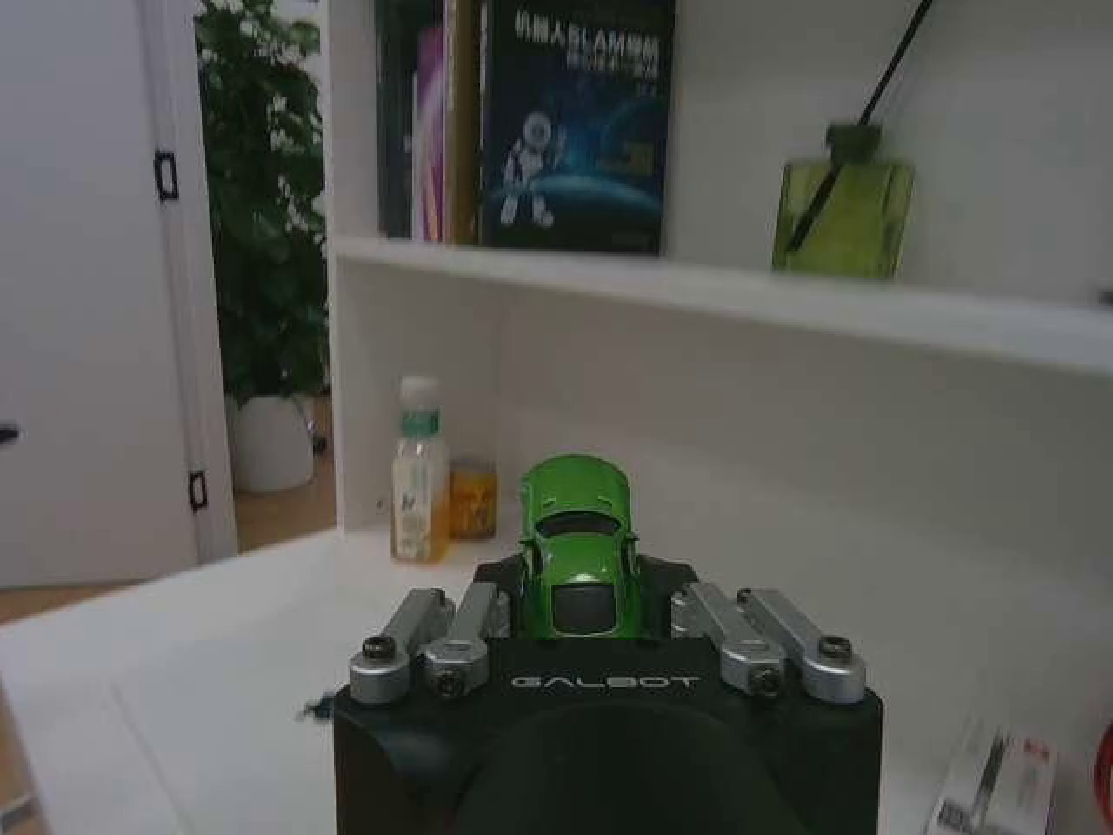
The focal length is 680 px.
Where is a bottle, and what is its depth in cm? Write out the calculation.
Pixel: (416, 494)
Endpoints: (420, 376), (420, 562)
Apparent span = 562 - 376 = 186 px
Physical span ≈ 20.5 cm
Depth = focal length * physical span / apparent span = 680 * 20.5 / 186 = 74.9 cm
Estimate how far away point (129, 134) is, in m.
1.726
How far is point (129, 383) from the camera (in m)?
1.883
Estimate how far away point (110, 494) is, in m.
1.944
